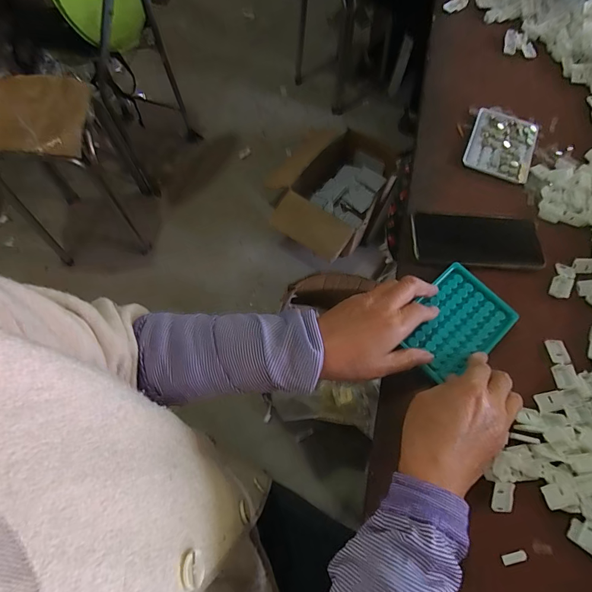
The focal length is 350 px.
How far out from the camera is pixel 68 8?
2.866 feet

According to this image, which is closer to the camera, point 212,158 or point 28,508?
point 28,508

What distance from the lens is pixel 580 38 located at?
2.102 feet

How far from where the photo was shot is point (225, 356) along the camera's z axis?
13.38 inches

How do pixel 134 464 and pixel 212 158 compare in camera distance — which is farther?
pixel 212 158

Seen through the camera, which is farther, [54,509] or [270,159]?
[270,159]

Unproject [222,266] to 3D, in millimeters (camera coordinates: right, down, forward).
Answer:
(-304, -122, 1455)

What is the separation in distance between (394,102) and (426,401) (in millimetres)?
1767

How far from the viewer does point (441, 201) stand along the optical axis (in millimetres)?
502

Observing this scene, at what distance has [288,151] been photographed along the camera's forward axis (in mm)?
1596

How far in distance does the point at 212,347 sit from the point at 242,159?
1391mm

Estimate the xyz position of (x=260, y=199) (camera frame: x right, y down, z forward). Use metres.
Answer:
(-0.149, -0.410, 1.482)

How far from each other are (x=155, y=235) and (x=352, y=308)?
128.8cm

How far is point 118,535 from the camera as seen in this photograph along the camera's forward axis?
0.200 metres

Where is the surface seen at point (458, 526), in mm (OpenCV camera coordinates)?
(119, 170, 258)

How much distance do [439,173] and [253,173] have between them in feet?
3.803

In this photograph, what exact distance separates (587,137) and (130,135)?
5.129 feet

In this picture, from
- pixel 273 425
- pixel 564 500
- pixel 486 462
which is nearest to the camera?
pixel 486 462

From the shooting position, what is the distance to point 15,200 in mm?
1364

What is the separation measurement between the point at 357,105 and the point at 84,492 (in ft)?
6.164

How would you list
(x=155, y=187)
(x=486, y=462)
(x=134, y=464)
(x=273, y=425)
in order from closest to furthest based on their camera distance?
(x=134, y=464) < (x=486, y=462) < (x=273, y=425) < (x=155, y=187)

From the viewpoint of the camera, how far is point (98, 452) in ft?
0.692

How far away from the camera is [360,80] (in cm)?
169.6
